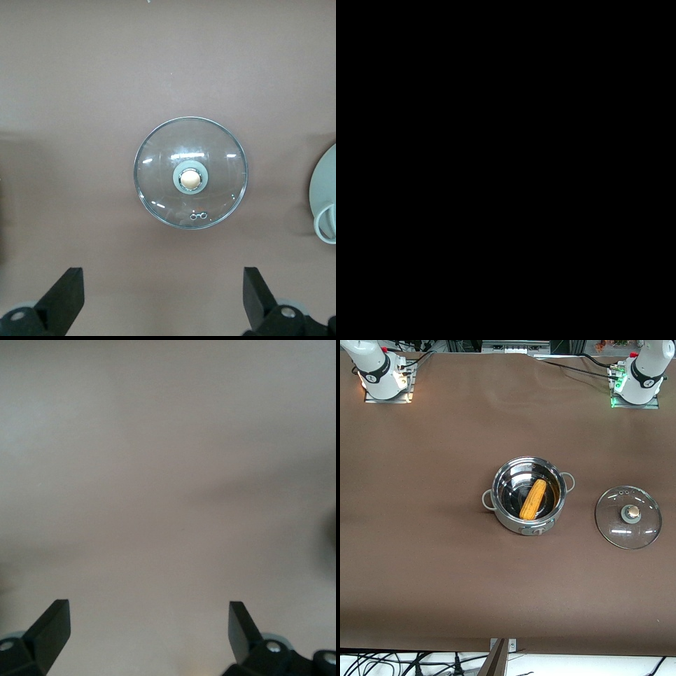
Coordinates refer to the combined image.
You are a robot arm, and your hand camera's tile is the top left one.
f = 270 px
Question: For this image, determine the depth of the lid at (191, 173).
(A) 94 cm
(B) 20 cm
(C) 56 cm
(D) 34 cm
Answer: (C)

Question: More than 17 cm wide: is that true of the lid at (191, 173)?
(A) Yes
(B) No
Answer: (A)

